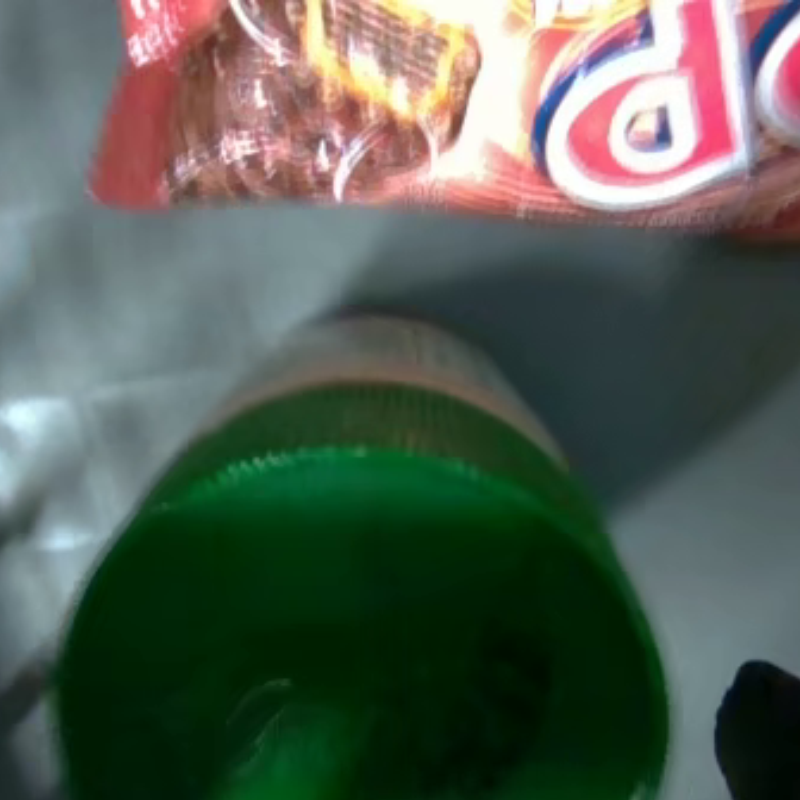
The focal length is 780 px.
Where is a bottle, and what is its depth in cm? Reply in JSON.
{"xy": [358, 679], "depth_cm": 8.5}
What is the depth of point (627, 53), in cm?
12.2
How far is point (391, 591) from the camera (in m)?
0.08
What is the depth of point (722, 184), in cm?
12.6
